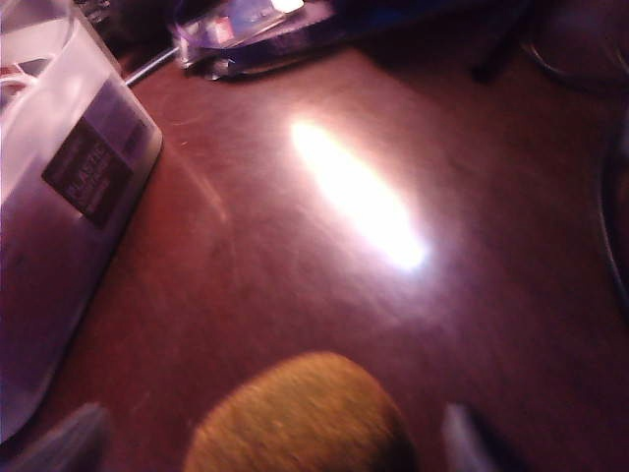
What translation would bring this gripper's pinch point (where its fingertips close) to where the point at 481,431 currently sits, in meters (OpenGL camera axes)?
(0.065, -0.031, -0.059)

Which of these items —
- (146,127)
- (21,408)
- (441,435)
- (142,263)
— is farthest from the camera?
(146,127)

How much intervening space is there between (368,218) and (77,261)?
151 mm

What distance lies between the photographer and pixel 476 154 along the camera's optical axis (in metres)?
0.23

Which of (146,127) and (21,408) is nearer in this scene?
(21,408)

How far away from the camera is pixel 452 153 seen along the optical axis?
0.754 feet

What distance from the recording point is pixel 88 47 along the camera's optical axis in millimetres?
250

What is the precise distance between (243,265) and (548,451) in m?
0.15

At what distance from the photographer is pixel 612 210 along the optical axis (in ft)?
0.61

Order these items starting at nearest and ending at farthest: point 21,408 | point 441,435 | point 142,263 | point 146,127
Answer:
point 441,435
point 21,408
point 142,263
point 146,127

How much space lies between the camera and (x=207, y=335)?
0.683ft

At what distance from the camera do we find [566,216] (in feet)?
0.63

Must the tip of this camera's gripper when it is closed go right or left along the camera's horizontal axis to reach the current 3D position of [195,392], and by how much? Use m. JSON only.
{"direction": "left", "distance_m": 0.045}

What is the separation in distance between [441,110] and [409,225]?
0.261 ft

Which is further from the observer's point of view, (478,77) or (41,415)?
(478,77)

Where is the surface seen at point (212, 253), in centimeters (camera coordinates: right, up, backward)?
(-5.7, -1.0, -23.7)

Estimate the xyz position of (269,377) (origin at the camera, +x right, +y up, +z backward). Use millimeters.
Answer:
(-16, -45, -141)

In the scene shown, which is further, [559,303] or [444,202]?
[444,202]

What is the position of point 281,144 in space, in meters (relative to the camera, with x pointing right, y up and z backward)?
(-0.024, 0.055, -0.273)

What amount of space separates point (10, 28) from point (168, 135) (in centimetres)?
11.1

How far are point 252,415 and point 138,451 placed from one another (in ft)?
0.28

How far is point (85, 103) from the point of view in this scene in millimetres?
244

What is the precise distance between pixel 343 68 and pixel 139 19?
201 millimetres

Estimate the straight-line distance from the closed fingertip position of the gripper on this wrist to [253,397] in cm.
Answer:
4.4

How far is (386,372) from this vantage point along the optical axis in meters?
0.18

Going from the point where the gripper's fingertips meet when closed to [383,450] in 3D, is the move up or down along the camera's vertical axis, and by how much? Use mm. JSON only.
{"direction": "down", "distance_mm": 22}

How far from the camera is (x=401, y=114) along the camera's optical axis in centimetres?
25.8
